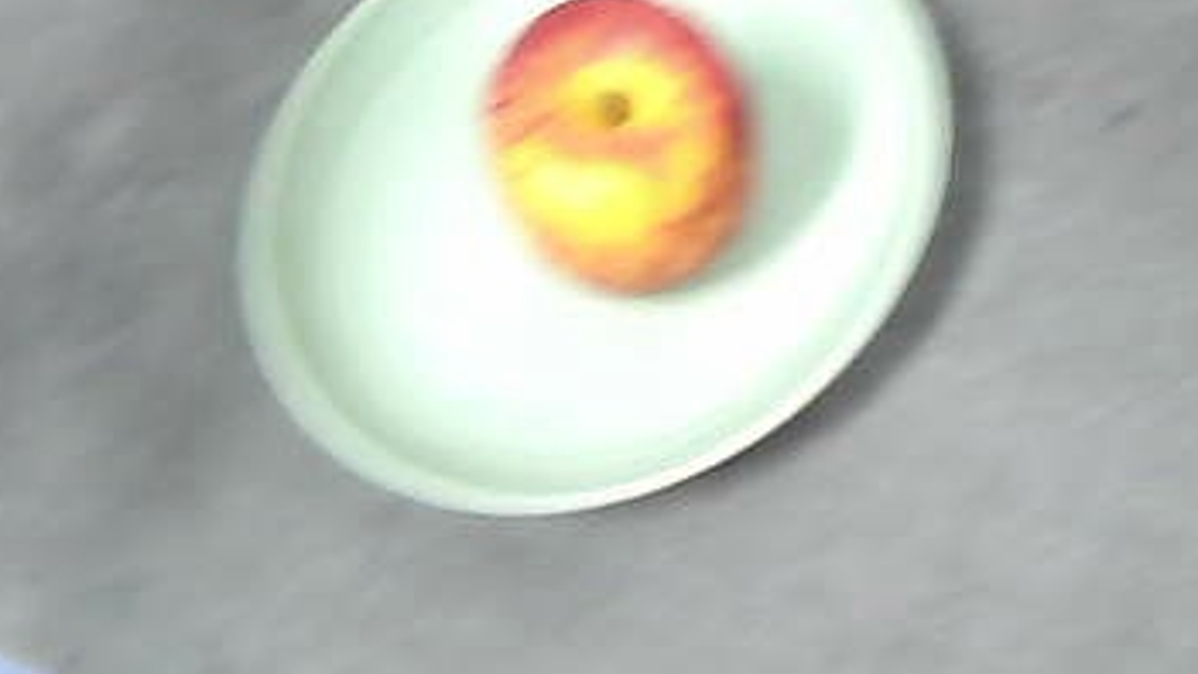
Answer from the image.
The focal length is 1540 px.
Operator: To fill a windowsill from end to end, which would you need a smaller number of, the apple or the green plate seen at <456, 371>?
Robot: the green plate
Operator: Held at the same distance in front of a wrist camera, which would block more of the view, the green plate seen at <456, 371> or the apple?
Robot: the green plate
